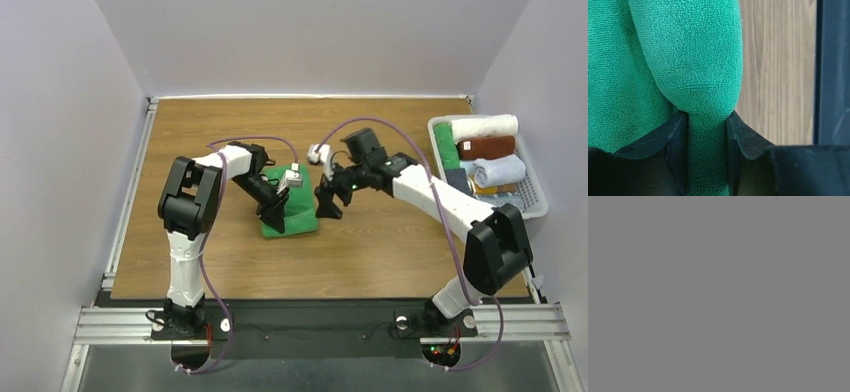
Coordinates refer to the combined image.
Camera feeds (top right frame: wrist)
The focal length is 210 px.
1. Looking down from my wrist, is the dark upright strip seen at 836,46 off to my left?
No.
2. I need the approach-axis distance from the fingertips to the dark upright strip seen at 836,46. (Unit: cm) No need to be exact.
16 centimeters.
